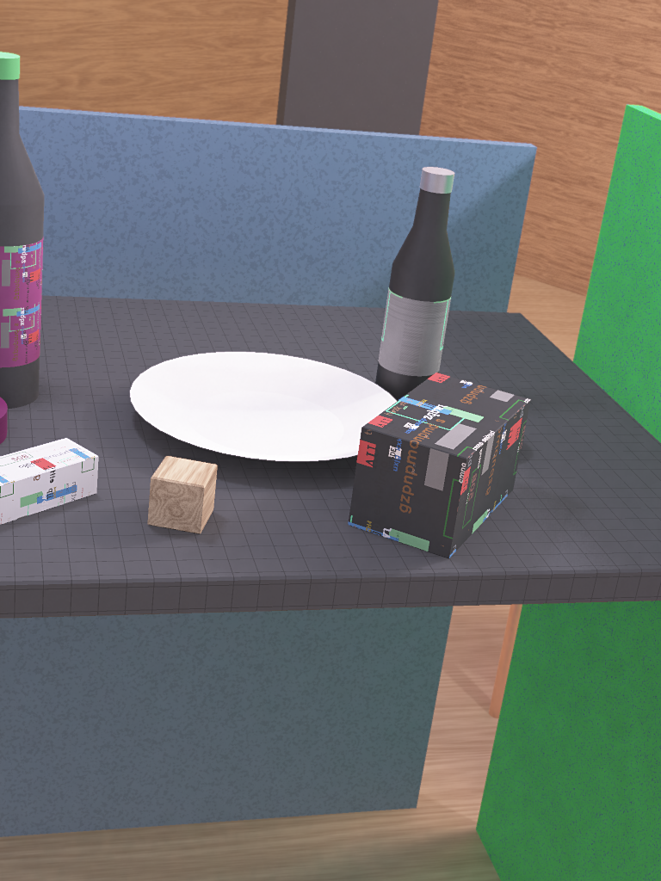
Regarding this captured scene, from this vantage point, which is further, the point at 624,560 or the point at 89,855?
the point at 89,855

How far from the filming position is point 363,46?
2.88 meters

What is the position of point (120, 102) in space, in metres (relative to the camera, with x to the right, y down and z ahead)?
(-0.644, -1.038, 3.990)

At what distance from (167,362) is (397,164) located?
0.47m

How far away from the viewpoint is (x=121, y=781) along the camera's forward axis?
1843 mm

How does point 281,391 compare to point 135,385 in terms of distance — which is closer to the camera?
point 135,385

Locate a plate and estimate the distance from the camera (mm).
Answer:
(259, 404), 1226 mm

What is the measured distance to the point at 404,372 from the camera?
1.24 meters

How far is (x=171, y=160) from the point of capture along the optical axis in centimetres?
148.6

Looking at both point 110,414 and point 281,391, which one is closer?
point 110,414

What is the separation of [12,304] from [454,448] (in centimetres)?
41.3

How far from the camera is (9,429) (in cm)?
112.0

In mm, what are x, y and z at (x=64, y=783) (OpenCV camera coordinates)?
(-372, 481, 1821)

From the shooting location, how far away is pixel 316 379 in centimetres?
127.2

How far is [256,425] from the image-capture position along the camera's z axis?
3.874 feet

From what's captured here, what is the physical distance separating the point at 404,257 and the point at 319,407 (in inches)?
6.38

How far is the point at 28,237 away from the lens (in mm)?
1106

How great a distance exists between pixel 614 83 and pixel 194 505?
376.4 cm

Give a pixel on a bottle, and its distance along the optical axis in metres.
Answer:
(419, 292), 1.208 metres
